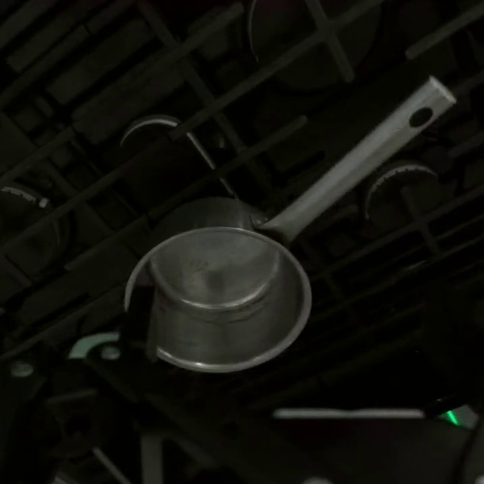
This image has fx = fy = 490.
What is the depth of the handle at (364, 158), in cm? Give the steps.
Actual size ≈ 14.6 cm
Opposite edges: (278, 234), (446, 87)
Apparent size = √((446 − 278)² + (234 − 87)²) = 223 px
Depth = focal length × actual size ÷ apparent size = 490 × 14.6 ÷ 223 = 32.1 cm
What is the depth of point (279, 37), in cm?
37.8
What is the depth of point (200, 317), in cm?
50.5
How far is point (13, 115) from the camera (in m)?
0.410
